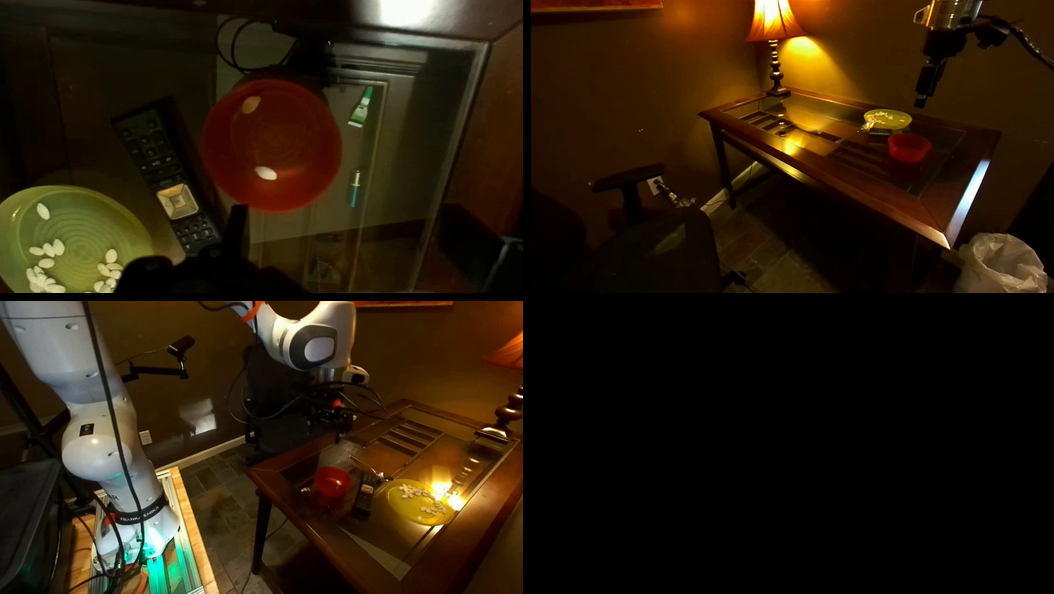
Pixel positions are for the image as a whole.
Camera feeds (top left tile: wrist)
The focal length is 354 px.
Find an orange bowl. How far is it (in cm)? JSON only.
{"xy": [277, 139], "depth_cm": 33.8}
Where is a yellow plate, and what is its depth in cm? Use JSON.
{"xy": [84, 223], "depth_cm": 39.1}
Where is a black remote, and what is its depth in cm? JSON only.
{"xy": [163, 172], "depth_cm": 33.6}
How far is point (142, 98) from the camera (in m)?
0.344
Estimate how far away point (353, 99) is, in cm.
35.1
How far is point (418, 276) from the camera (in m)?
0.415
